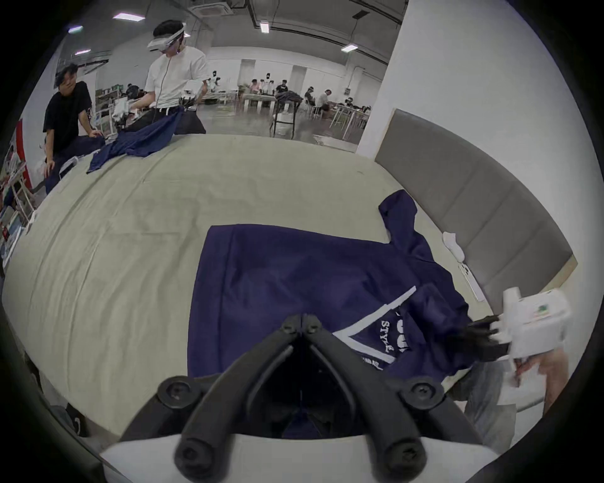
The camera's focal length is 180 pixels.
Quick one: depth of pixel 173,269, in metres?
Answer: 0.255 metres.
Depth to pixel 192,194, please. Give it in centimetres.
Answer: 39.1 centimetres.
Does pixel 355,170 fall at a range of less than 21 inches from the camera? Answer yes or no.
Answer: No.
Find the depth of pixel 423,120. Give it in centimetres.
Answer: 61.6 centimetres.
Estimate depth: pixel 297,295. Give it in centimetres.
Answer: 27.1 centimetres.
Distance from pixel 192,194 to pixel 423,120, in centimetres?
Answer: 103.1 centimetres.
